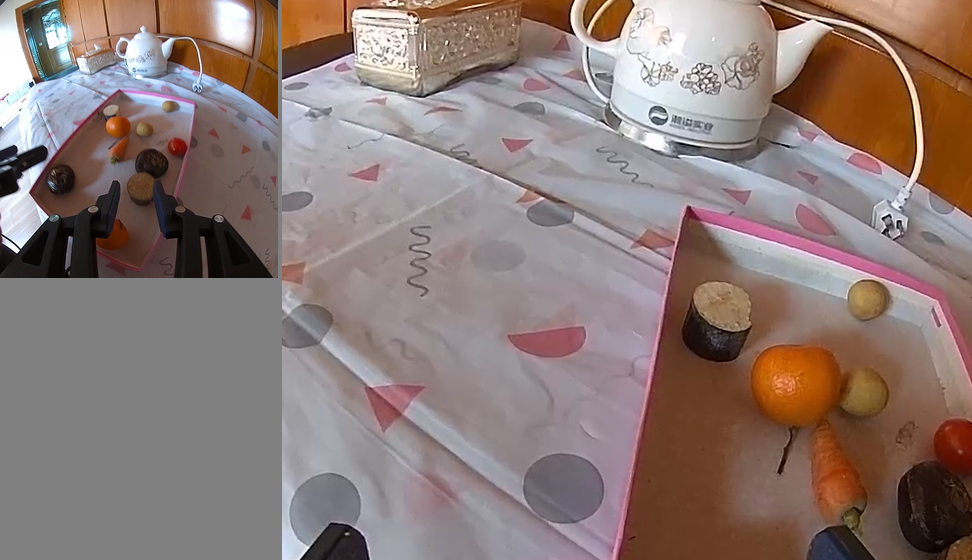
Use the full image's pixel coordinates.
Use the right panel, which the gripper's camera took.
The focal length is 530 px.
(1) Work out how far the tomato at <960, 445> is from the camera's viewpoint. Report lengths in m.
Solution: Roughly 0.218 m from the viewpoint.
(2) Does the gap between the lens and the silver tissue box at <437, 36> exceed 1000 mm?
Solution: No
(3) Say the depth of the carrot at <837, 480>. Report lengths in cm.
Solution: It's about 18.8 cm away.
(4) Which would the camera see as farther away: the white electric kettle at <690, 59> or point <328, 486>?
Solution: The white electric kettle at <690, 59> sits farther back.
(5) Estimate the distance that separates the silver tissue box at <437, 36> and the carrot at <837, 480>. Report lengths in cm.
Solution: Roughly 52.1 cm in a straight line.
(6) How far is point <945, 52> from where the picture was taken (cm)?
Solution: Maybe 42.6 cm.
